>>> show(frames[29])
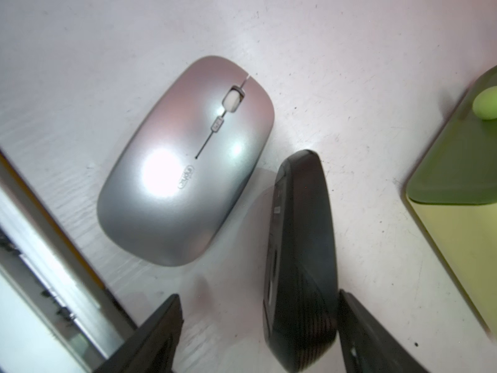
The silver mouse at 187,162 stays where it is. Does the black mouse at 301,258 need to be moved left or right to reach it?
Left.
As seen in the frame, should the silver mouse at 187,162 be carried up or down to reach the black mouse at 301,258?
Down.
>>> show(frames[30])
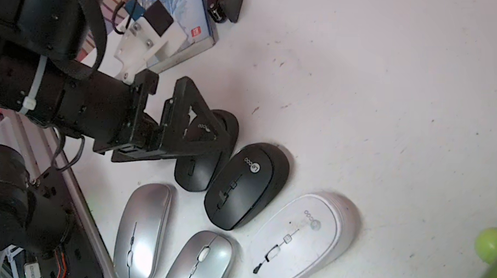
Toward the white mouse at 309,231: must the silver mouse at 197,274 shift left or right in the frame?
Right.
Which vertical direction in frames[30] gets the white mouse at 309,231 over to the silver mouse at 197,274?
Down.
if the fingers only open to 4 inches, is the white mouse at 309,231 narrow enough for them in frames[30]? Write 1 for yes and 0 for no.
1
